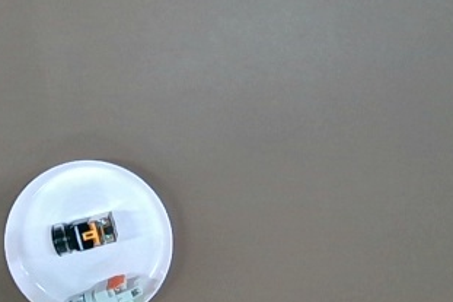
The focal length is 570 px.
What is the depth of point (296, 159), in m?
0.63
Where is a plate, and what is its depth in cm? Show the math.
Position in the image: (73, 191)
Edge pixels: (5, 242), (171, 242)
Apparent size = 171 - 5 = 166 px
Actual size ~ 18.3 cm
Depth = focal length * actual size / apparent size = 570 * 18.3 / 166 = 62.8 cm
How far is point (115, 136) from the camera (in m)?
0.63
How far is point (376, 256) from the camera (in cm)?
63.9
